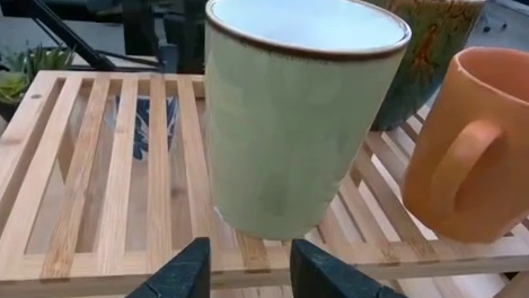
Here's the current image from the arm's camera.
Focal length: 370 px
Query: Which side border of the image, right or left, has more space between it and the brown-and-teal glazed mug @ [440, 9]?
Result: left
Query: To line up the gripper with the brown-and-teal glazed mug, which way, right or left, should the brown-and-teal glazed mug be moved in the camera's view?
Result: left
